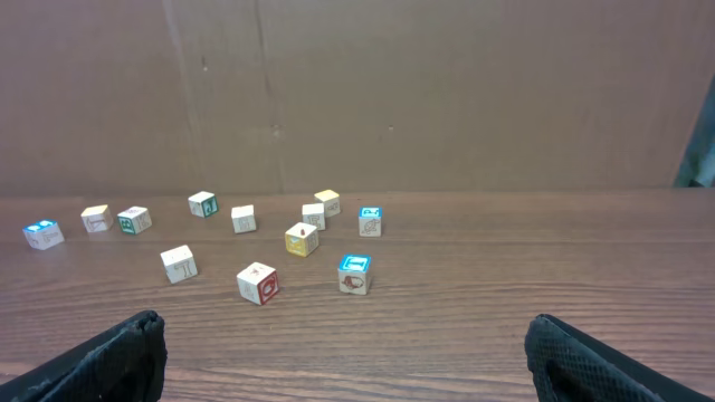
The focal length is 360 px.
Q1. Could you estimate how far the spot at pixel <694, 329> is from the camera?
Options: 32.3 cm | 16.7 cm
A1. 32.3 cm

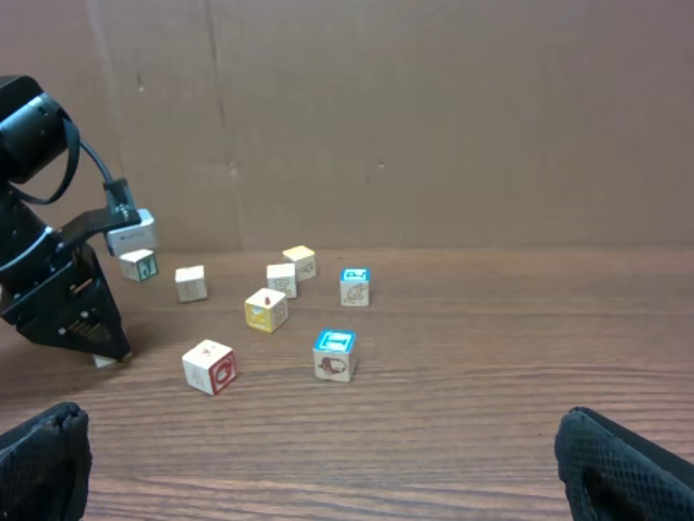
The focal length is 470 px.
Q2. Could you estimate how far the spot at pixel <508, 356> is from the camera?
Options: 41.4 cm | 17.2 cm | 64.3 cm | 26.7 cm
A2. 41.4 cm

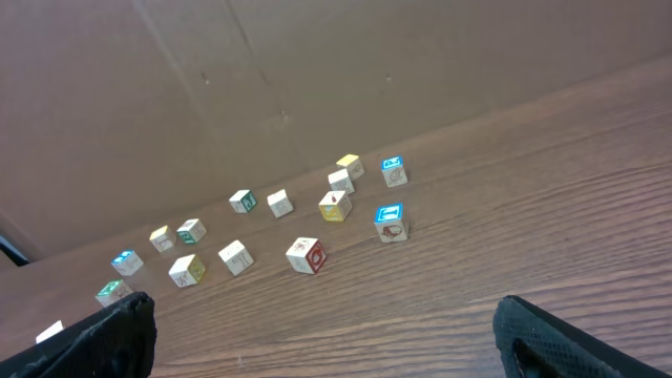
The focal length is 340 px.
Q3. Could you estimate how far the spot at pixel <356, 76> is from the camera?
Options: 56.6 cm | 111.9 cm
A3. 56.6 cm

